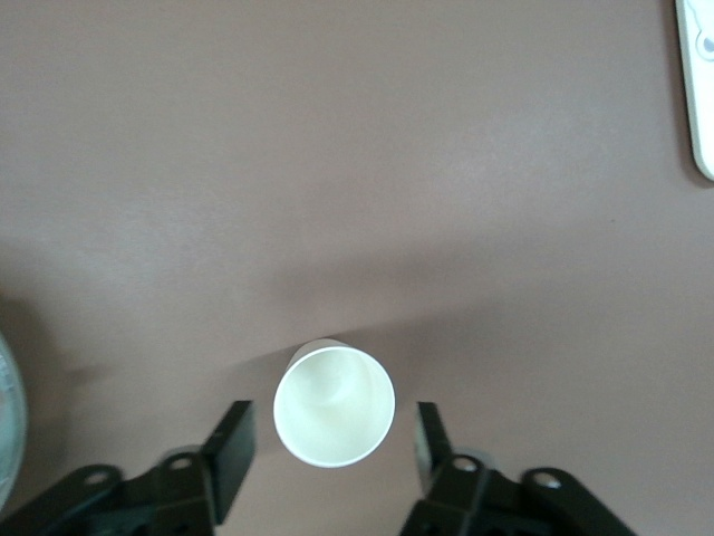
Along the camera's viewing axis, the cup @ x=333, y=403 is 13.5 inches out.
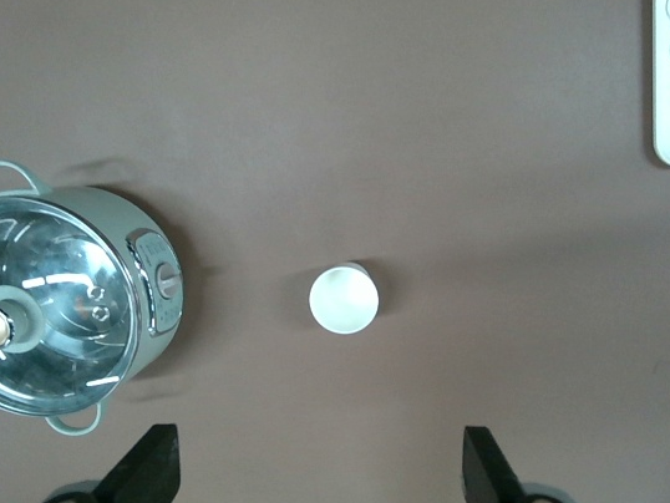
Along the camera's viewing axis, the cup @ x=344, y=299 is 21.3 inches out.
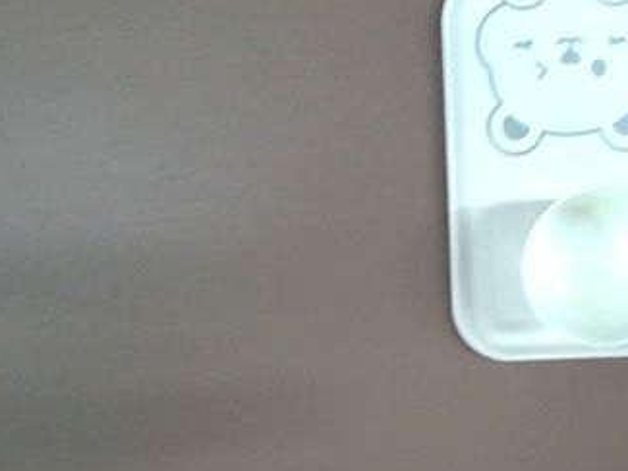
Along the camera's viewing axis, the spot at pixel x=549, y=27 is 16.1 inches out.
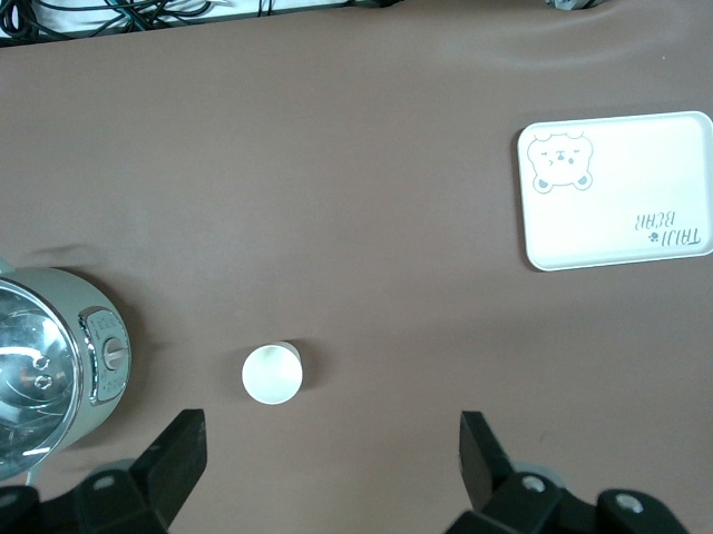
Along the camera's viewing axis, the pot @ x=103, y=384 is 20.6 inches out.
